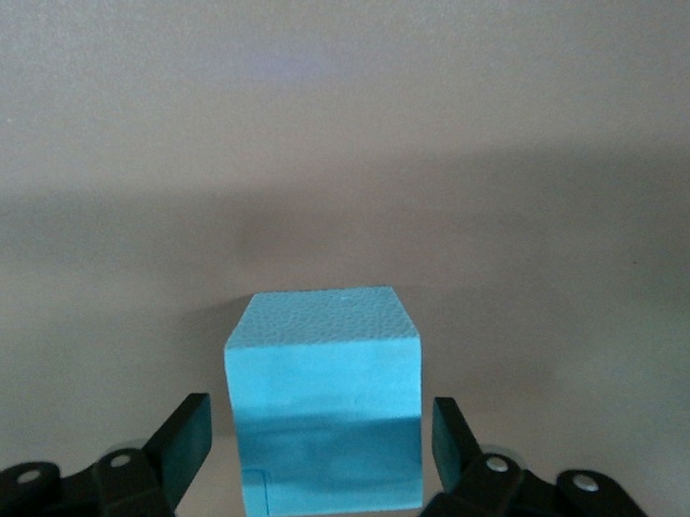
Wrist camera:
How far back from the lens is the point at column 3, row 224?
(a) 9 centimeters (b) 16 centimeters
(b) 16 centimeters
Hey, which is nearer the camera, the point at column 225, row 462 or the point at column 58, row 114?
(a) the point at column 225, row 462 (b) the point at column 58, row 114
(b) the point at column 58, row 114
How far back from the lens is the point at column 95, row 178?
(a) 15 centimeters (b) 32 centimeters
(a) 15 centimeters
